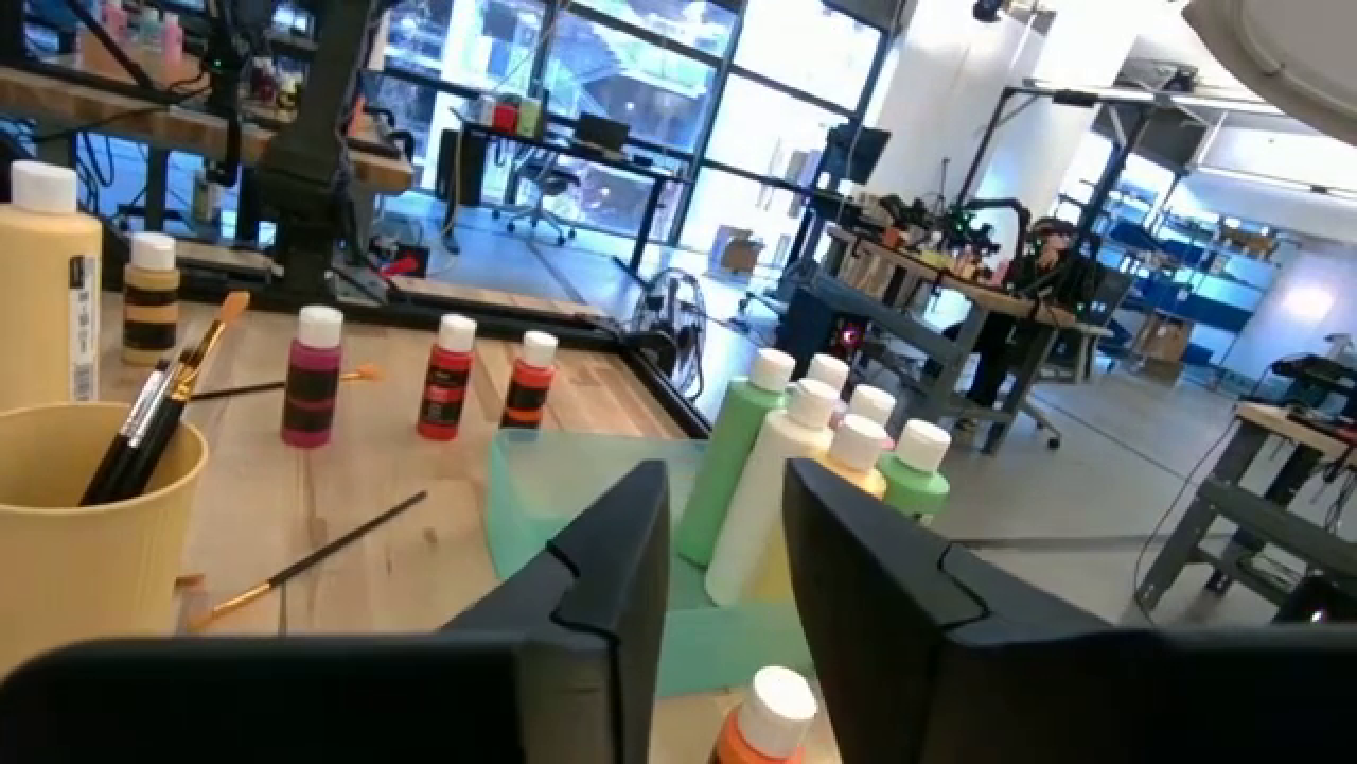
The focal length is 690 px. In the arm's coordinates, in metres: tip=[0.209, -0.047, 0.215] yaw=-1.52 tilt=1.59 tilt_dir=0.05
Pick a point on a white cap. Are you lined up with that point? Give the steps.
White cap: pixel (779, 707)
Where the gripper would land if lowered vertically: below the image
Offset right in the image ≈ 0.068 m
Offset up in the image ≈ 0.107 m
Image right, in the arm's axes = (cos(yaw), sin(yaw)) = (cos(-1.52), sin(-1.52)) = (0.051, -0.999)
Image up, in the arm's axes = (-sin(yaw), cos(yaw)) = (0.999, 0.051)
Move = offset right × image right + offset up × image up = 0.068 × (0.051, -0.999) + 0.107 × (0.999, 0.051) = (0.110, -0.062) m
New position = tip + move = (0.209, -0.047) + (0.110, -0.062) = (0.319, -0.109) m
Distance to move = √(0.110² + (-0.062)²) = 0.126 m
Lined up (within 0.02 m)? 0.126 ≥ 0.02, so no
